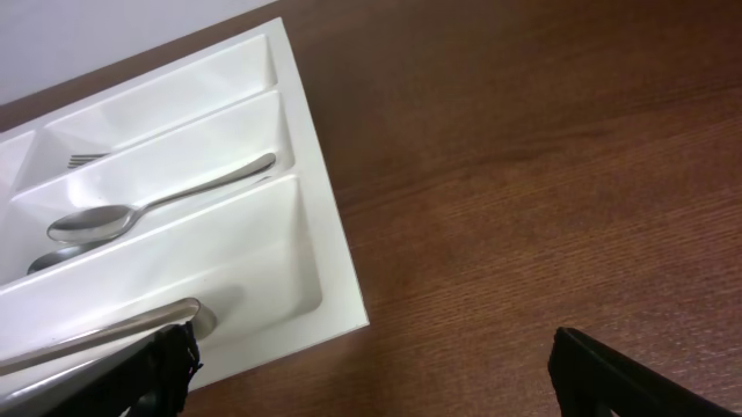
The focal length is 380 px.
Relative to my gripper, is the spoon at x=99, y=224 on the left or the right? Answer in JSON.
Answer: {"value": "left"}
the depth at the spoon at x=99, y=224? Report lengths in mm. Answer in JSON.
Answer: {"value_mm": 308}
